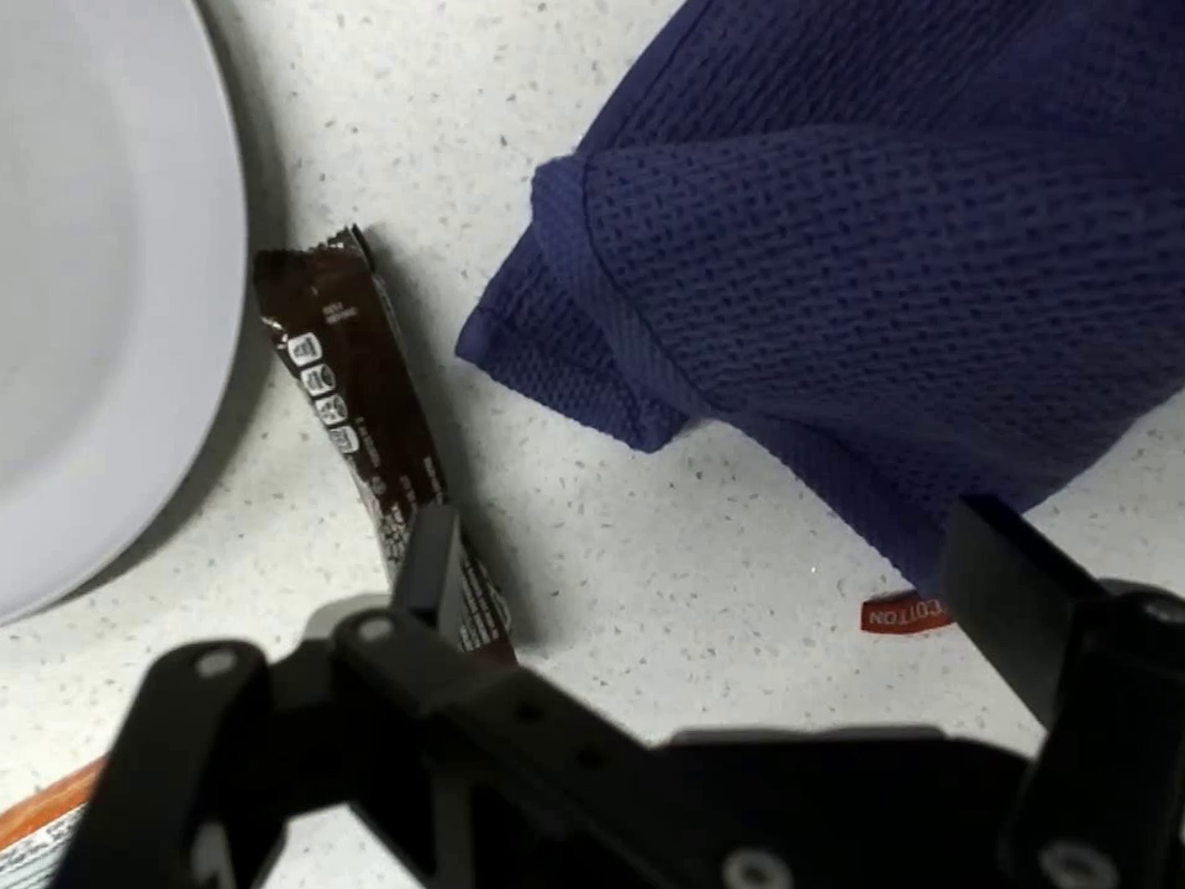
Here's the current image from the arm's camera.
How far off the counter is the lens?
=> 25.5 cm.
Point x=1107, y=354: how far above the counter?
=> 9.0 cm.
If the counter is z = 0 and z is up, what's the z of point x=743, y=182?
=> 6.0 cm.
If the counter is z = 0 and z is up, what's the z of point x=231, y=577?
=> 0.0 cm.
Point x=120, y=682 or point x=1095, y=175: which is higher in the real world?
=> Point x=1095, y=175.
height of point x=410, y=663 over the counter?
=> 16.4 cm.
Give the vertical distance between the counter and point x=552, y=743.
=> 18.3 cm.
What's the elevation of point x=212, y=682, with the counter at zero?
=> 16.6 cm.
